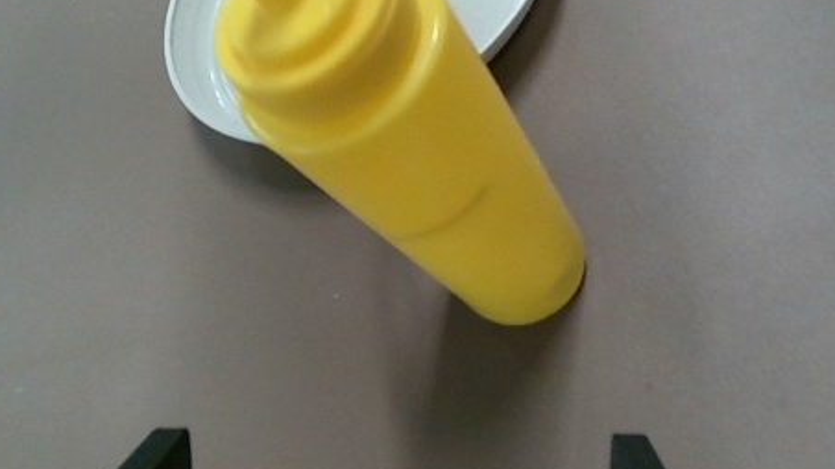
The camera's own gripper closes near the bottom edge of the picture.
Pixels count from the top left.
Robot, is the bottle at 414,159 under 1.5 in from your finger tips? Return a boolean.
false
